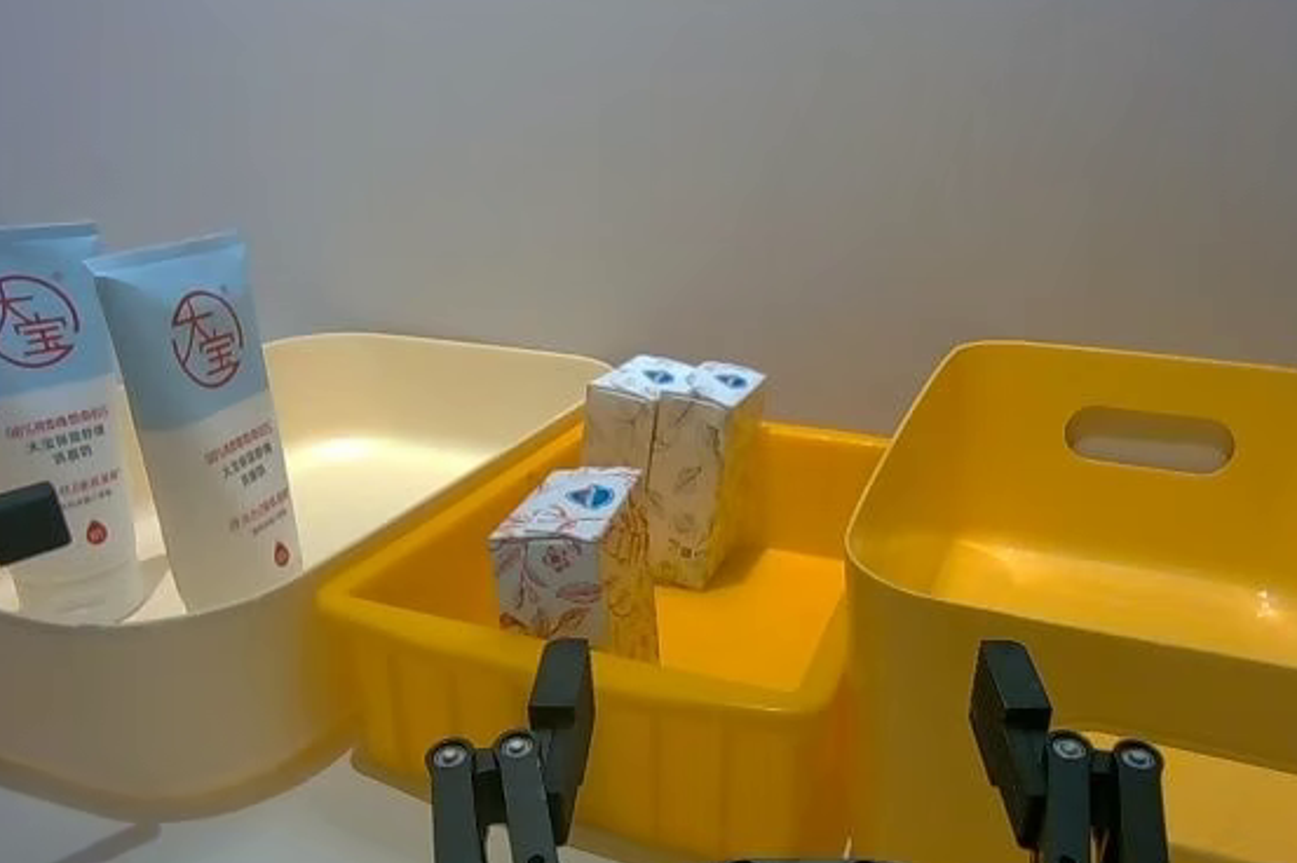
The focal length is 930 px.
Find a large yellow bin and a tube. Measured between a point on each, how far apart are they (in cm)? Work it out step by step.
Large yellow bin: pixel (1227, 549), depth ≈ 47.0 cm
Tube: pixel (179, 310), depth ≈ 34.3 cm
Difference in the image plane ≈ 47.2 cm
Depth difference = 47.0 - 34.3 = 12.7 cm
Distance = √(difference in the image plane² + depth difference²) = √(47.2² + 12.7²) = 48.9 cm
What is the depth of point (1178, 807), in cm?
33.9
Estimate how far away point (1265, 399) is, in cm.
44.6
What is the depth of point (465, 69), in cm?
53.9
